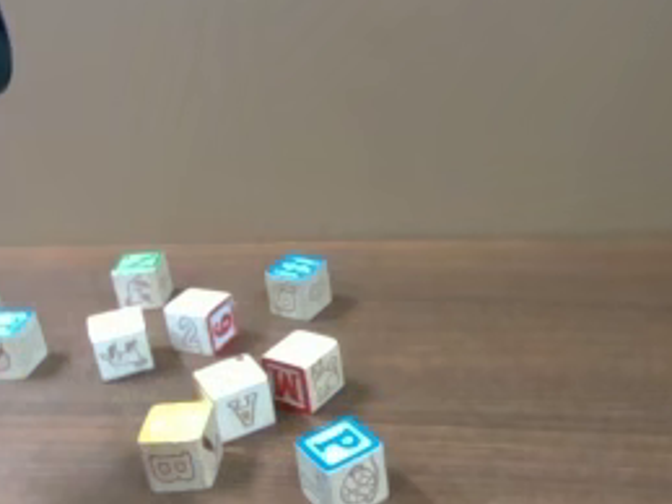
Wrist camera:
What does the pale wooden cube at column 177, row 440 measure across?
3.6 centimetres

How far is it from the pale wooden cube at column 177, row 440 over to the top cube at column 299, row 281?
16.3 centimetres

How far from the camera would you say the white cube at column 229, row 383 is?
42.4 centimetres

